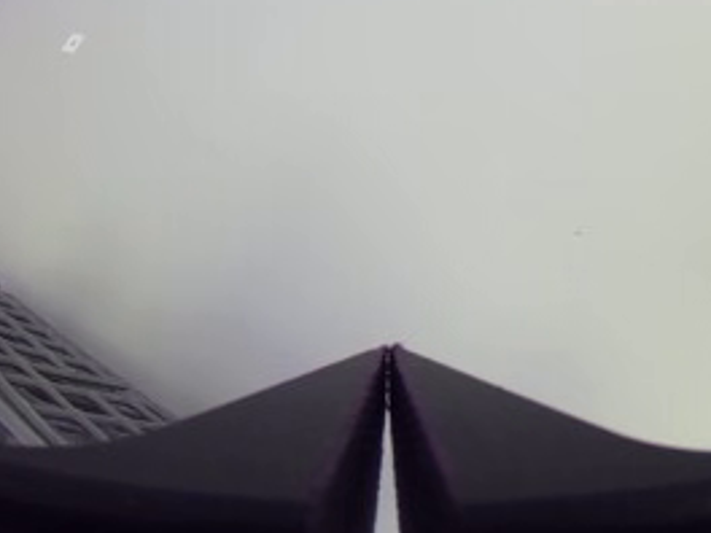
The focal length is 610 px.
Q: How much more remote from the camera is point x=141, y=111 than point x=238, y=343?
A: 6.8 cm
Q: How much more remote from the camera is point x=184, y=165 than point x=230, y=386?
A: 4.8 cm
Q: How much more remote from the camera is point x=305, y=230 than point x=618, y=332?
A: 5.7 cm
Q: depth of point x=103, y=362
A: 26.8 cm
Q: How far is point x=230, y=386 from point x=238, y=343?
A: 1.8 cm
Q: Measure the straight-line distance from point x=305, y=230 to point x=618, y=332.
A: 12.9 cm
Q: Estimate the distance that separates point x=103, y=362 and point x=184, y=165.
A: 10.3 cm
